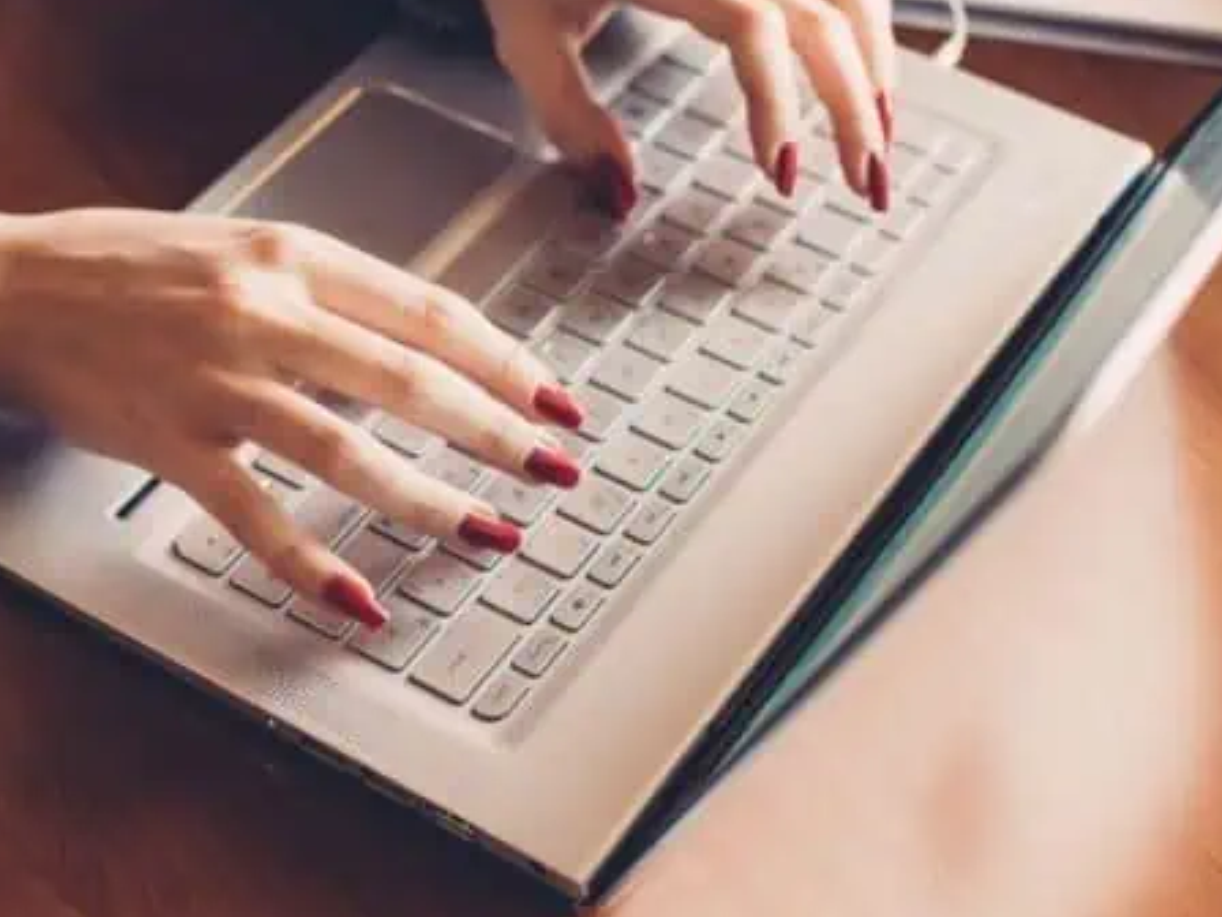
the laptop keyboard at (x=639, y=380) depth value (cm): 100.1
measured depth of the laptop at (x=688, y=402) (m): 0.995
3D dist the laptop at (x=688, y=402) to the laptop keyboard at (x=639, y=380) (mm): 16
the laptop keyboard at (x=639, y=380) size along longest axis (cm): 24.5
